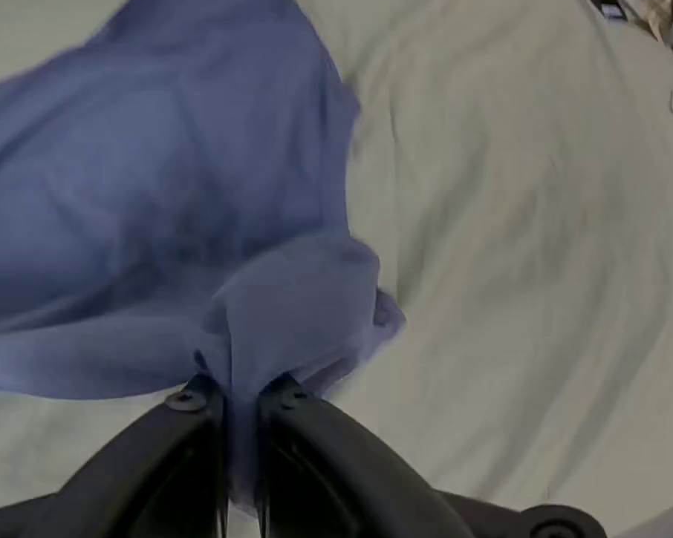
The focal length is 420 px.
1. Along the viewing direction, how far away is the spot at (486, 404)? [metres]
It's 0.239 m away.
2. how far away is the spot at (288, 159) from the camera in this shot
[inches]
The spot at (288, 159) sits about 11.1 in away.
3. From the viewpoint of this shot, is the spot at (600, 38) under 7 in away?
no
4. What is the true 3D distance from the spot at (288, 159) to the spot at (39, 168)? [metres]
Roughly 0.216 m in a straight line.
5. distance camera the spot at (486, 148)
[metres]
It's roughly 0.297 m from the lens.
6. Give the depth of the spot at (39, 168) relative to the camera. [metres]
I'd estimate 0.286 m.
